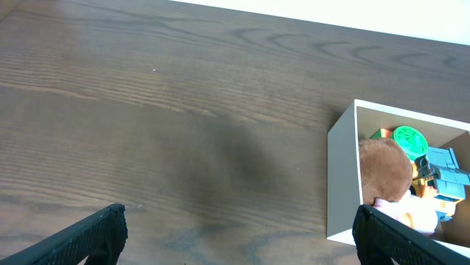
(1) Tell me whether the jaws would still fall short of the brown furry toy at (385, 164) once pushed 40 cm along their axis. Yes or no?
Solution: No
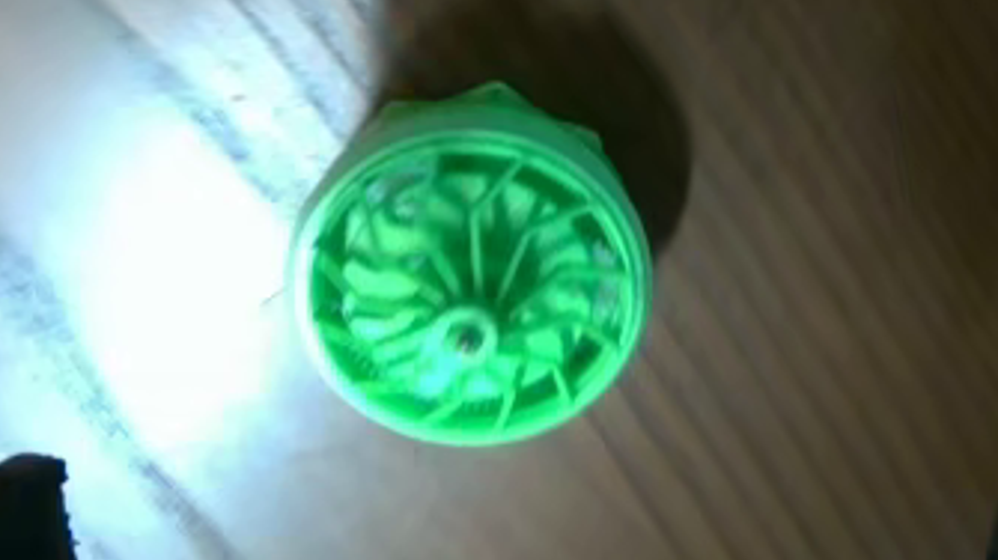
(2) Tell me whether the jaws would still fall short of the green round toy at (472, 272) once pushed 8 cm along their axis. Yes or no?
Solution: No
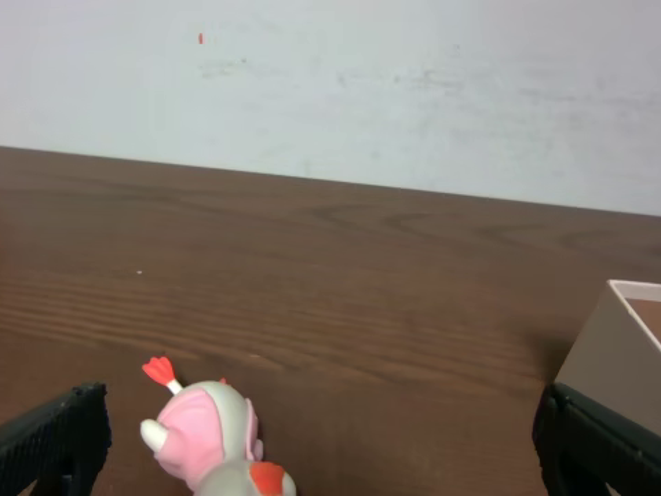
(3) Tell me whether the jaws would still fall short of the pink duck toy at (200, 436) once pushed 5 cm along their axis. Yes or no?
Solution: Yes
